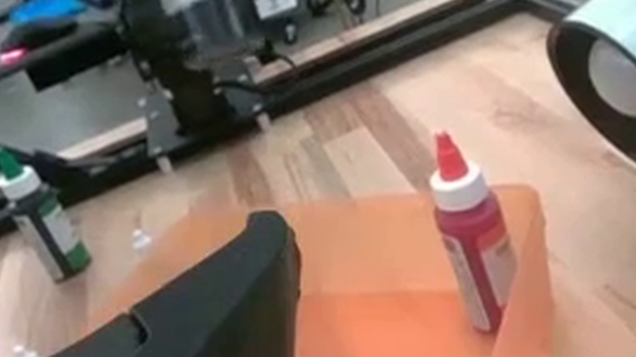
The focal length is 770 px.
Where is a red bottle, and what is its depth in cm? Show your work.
Location: (466, 237)
Endpoints: (443, 241), (504, 220)
Size in pixels = √((504 - 443)² + (241 - 220)²) = 65 px
Actual size ≈ 3.3 cm
Depth = focal length · actual size / size in pixels = 770 · 3.3 / 65 = 39.1 cm
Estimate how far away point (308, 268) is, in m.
0.509
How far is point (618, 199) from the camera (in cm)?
49.7
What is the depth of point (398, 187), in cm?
59.7
